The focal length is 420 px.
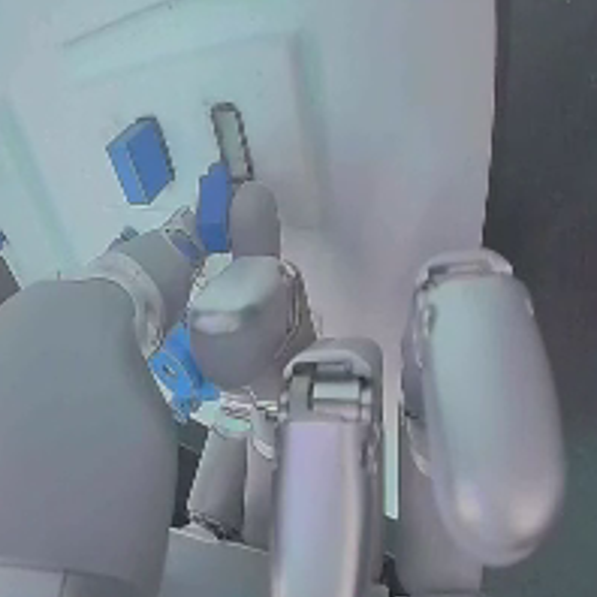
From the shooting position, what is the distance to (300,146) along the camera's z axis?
0.120 meters

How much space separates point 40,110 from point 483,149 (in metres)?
0.193

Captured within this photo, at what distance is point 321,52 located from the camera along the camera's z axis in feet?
0.353

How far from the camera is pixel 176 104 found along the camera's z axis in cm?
12.9

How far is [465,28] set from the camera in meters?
0.090

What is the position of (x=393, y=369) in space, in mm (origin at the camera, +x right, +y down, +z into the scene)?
(39, 22, 167)

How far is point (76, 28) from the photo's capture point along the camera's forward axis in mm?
125

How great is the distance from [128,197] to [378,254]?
9.1 cm

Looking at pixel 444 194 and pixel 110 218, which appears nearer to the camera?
pixel 444 194

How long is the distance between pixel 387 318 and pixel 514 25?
0.089 metres

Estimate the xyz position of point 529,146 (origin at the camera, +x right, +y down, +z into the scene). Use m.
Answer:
(0.064, -0.032, 0.105)

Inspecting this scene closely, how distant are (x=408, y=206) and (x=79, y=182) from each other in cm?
16.2

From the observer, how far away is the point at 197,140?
135 millimetres

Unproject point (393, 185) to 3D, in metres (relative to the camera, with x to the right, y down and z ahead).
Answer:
(0.029, -0.026, 0.122)

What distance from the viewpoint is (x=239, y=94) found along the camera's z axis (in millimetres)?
118

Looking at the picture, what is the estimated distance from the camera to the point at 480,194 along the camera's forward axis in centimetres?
11.2

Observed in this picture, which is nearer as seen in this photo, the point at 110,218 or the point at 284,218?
the point at 284,218

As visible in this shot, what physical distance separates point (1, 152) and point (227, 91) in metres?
0.168

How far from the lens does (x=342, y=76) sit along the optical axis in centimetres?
10.9

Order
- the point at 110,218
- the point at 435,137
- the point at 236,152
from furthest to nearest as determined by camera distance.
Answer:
1. the point at 110,218
2. the point at 236,152
3. the point at 435,137

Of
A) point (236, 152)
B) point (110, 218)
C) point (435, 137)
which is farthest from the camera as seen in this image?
point (110, 218)

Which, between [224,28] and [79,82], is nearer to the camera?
[224,28]

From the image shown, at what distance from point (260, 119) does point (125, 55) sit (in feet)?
0.196
